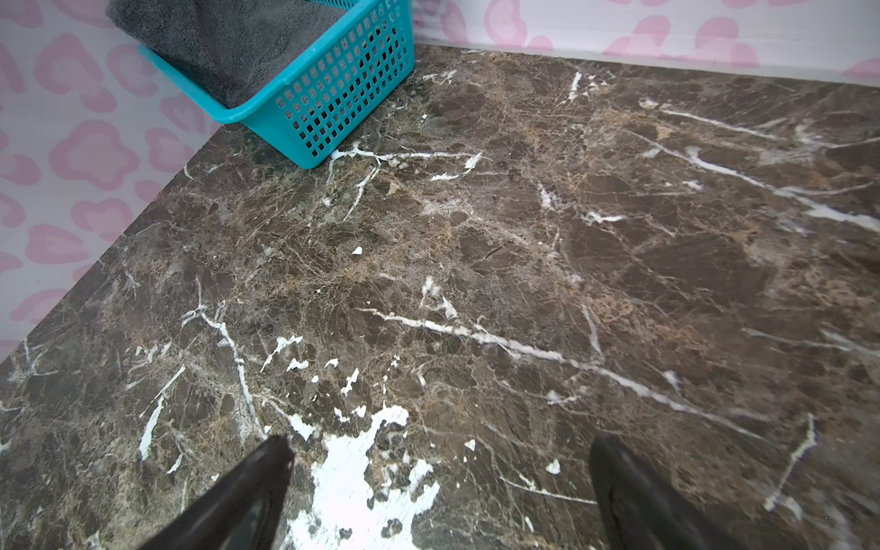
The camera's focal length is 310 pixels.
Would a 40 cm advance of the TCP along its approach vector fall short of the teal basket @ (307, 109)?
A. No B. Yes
A.
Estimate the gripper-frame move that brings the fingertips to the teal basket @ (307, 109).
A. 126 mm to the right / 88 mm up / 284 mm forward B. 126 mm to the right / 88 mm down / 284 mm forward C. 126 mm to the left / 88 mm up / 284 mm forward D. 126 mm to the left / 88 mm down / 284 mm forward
C.
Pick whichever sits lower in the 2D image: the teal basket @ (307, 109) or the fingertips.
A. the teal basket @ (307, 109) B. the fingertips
B.
